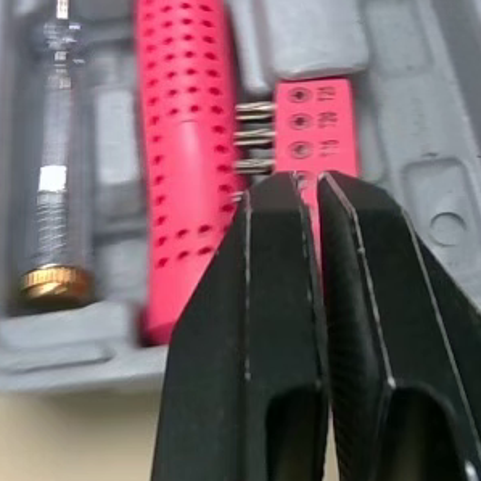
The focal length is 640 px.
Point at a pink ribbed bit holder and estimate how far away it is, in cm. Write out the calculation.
Position in the image: (314, 129)
Edges: (274, 171), (357, 165)
Size in pixels = √((357 − 274)² + (171 − 165)²) = 83 px
True size ≈ 1.8 cm
Depth = focal length × true size / size in pixels = 640 × 1.8 / 83 = 13.9 cm
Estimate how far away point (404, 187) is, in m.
0.144
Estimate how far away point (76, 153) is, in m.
0.146
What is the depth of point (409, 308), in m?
0.065
